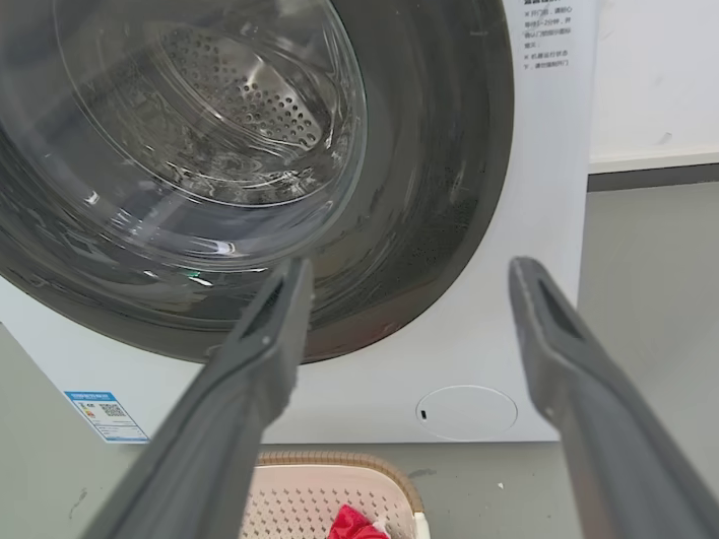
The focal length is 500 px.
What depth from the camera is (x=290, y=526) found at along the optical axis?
572 millimetres

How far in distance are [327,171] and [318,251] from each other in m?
0.072

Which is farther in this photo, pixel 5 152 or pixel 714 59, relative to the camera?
pixel 714 59

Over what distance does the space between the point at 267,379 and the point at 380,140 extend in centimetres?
28.8

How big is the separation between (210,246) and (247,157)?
90 mm

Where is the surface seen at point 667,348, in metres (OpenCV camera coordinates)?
(0.444, 0.115, 0.689)

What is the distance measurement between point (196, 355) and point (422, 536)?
27.0 centimetres

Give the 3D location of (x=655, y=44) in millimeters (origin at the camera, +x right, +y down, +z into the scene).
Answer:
(520, -397, 813)

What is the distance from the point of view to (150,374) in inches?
24.06

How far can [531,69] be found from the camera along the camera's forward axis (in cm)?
32.3

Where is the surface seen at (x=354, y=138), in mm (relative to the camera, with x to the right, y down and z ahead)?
(-4, -102, 383)

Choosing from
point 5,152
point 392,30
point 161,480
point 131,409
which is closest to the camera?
point 161,480

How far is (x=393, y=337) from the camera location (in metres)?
0.514

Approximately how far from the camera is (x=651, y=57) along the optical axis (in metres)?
0.828

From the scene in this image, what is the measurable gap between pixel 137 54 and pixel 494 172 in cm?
30.8

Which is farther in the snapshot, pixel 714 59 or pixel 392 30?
pixel 714 59

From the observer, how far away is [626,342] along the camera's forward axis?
713mm

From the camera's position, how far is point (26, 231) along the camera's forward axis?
46.0 centimetres

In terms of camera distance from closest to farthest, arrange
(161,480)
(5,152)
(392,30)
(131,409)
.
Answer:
1. (161,480)
2. (392,30)
3. (5,152)
4. (131,409)

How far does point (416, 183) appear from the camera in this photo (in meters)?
0.358

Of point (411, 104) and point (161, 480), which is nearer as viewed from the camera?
point (161, 480)

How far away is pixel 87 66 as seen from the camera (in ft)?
1.390

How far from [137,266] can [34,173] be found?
115 mm
